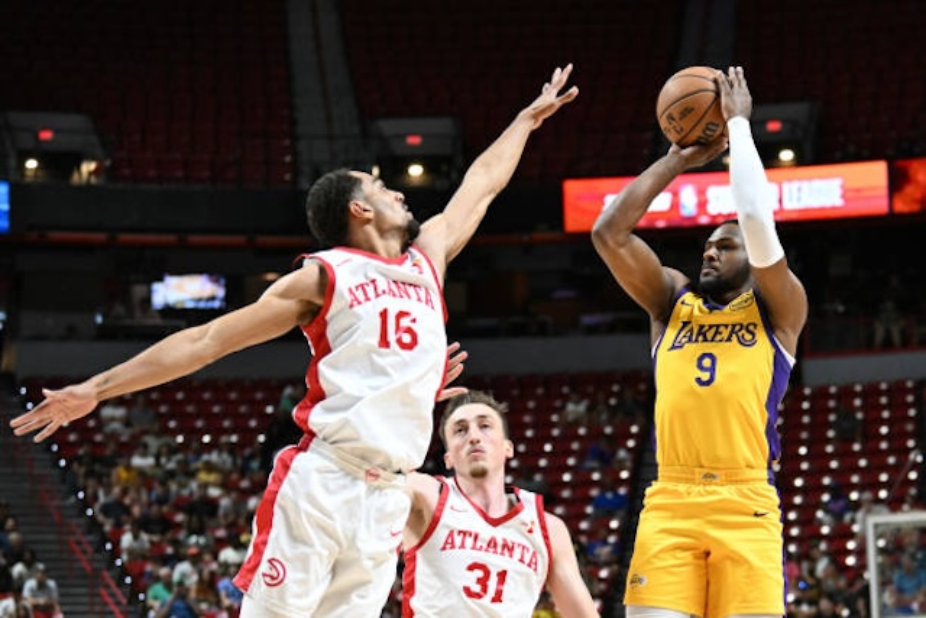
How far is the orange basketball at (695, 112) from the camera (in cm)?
593.8
